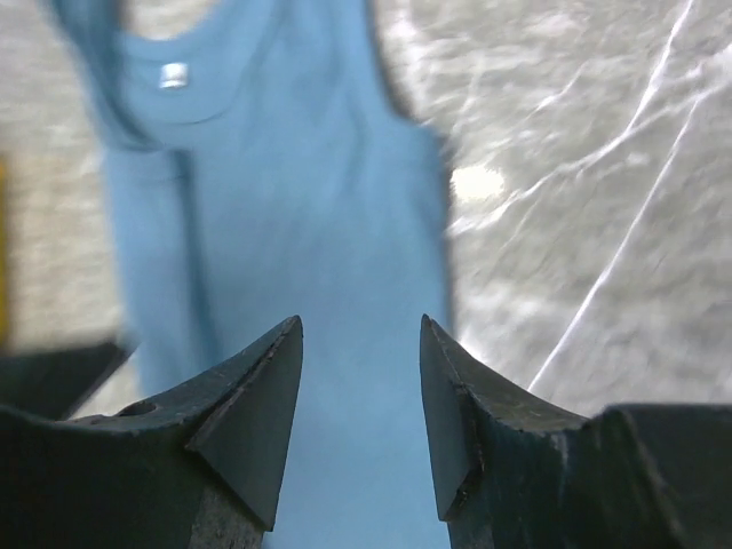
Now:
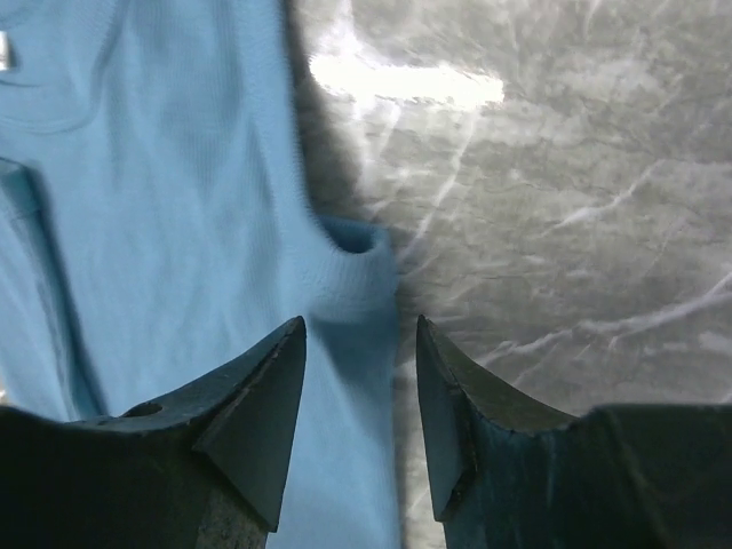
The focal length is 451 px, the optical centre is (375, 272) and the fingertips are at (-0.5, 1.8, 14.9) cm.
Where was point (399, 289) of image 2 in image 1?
[445, 171]
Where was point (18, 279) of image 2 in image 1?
[164, 226]
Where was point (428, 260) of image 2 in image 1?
[462, 148]
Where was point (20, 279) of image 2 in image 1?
[165, 226]
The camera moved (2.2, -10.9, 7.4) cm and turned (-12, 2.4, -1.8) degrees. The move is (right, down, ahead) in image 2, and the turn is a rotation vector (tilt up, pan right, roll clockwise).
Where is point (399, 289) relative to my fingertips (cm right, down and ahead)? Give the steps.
In image 1: (445, 171)
Lens distortion: small
With the camera's turn undone = (445, 171) rotated by (12, -2.4, 1.8) degrees = (435, 68)
Shift in y = 68 − 289 = -221 px
Pixels from centre = 68 − 272 = -204 px
Depth = (focal length × move down − pixels from centre × move ahead) / shift = (451 × (-10.9) − (-204) × 7.4) / (-221) = (-4915.9 − (-1509.6)) / (-221) = -3406.3 / (-221) = 15.4 cm
Right of the camera = (x − centre x) × depth / focal length = (399 − 375) × 15.4 / 451 = 0.8 cm
Down from the camera = (y − centre y) × depth / focal length = (289 − 272) × 15.4 / 451 = 0.6 cm
Offset = (right, down, depth) − fingertips = (0.8, 0.6, 15.4) − (-0.5, 1.8, 14.9) = (1.3, -1.2, 0.5) cm
Between the fingers? maybe
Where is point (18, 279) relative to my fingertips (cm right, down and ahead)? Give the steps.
In image 1: (164, 226)
Lens distortion: small
With the camera's turn undone = (164, 226) rotated by (12, -2.4, 1.8) degrees = (133, 117)
Shift in y = 117 − 279 = -162 px
Pixels from centre = 117 − 272 = -155 px
Depth = (focal length × move down − pixels from centre × move ahead) / shift = (451 × (-10.9) − (-155) × 7.4) / (-162) = (-4915.9 − (-1147)) / (-162) = -3768.9 / (-162) = 23.3 cm
Right of the camera ≈ -18.7 cm
Down from the camera ≈ 0.4 cm
Offset = (right, down, depth) − fingertips = (-18.7, 0.4, 23.3) − (-0.5, 1.8, 14.9) = (-18.2, -1.4, 8.4) cm
Between the fingers? no
